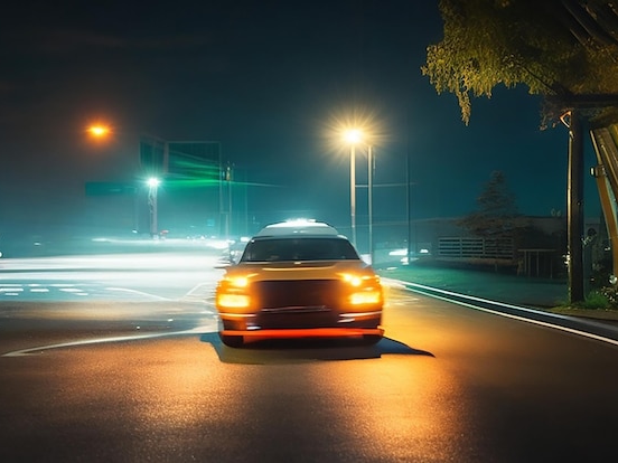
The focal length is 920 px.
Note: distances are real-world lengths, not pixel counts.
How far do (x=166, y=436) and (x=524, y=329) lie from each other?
9.92 metres

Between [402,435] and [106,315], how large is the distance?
12093 millimetres

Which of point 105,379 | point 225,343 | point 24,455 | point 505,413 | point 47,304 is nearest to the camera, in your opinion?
point 24,455

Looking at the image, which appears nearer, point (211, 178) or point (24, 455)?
point (24, 455)

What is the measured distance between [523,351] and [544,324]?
14.0 feet

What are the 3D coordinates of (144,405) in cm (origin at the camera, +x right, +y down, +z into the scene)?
(-161, 171, 895)

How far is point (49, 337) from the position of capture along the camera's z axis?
14.9 metres

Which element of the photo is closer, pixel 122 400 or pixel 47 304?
pixel 122 400

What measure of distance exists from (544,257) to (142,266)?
1955 centimetres

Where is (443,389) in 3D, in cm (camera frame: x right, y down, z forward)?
(143, 168, 974)

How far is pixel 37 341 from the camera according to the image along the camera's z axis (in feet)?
46.8

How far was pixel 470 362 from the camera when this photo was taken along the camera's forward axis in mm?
11826

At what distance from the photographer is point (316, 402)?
358 inches

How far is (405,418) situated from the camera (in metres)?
8.23

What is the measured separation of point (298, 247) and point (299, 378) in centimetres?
401

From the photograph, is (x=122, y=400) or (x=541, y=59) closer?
(x=122, y=400)

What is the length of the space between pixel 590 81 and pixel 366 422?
1212 cm

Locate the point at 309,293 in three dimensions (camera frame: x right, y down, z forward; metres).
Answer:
(0.01, 0.81, 11.93)

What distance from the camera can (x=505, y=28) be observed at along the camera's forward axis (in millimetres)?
15685

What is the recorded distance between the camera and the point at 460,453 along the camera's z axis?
6.99 meters

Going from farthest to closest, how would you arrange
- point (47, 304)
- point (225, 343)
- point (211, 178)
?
point (211, 178) > point (47, 304) > point (225, 343)

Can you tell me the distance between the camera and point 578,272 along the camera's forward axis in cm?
1918

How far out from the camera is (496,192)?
45478mm
